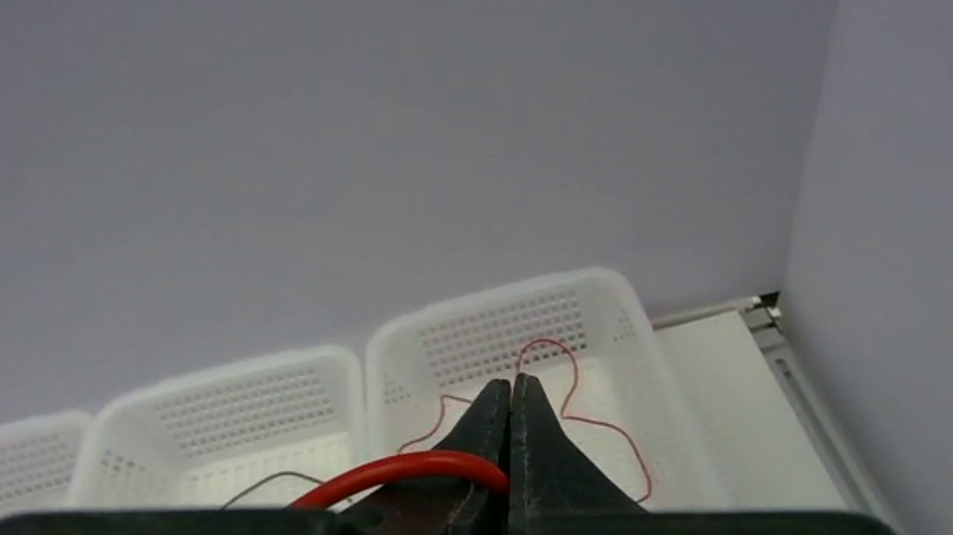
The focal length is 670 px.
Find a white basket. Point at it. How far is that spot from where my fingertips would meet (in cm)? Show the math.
Where the fingertips would meet: pixel (513, 392), depth: about 14.9 cm
White basket: pixel (192, 440), depth: about 66.9 cm
Ahead = object depth - fingertip depth = 66.9 - 14.9 = 52.0 cm
Right of the fingertips: about -34.6 cm
Down from the fingertips: about 11.7 cm
Total distance = sqrt(ahead^2 + right^2 + down^2) = sqrt(52.0^2 + (-34.6)^2 + 11.7^2) = 63.5 cm
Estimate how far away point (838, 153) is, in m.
0.554
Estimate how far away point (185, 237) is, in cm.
53.3
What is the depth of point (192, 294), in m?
0.575
